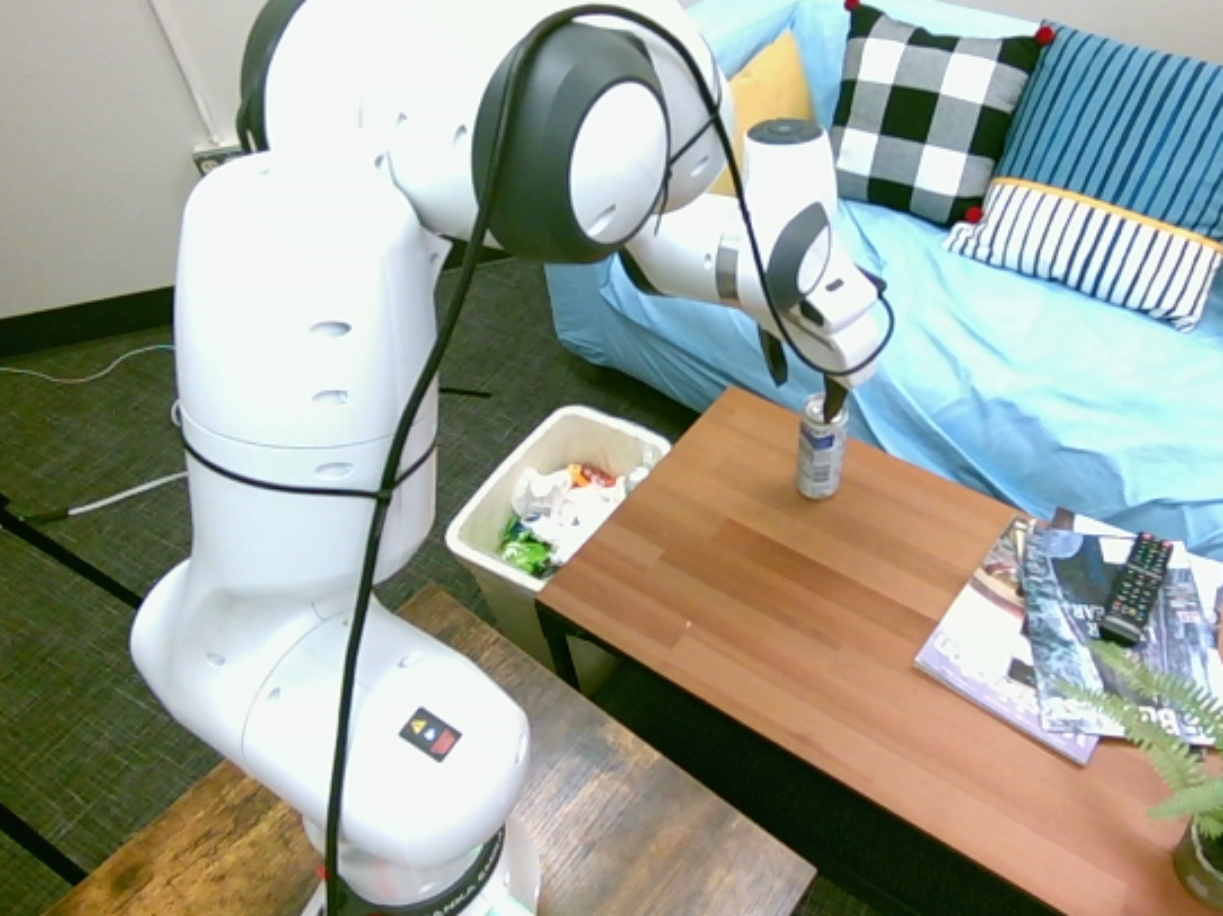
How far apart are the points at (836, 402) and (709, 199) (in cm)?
29.7
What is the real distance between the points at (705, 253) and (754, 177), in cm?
8.0
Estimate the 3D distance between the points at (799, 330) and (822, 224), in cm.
17.6
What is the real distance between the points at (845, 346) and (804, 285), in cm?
11.4
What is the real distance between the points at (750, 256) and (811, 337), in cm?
19.2
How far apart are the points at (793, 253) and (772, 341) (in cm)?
27.4
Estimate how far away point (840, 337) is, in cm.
87.2
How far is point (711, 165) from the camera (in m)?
0.568
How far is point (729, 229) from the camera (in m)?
0.766
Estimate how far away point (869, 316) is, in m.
0.884
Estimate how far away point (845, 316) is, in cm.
86.0
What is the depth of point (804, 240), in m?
0.760
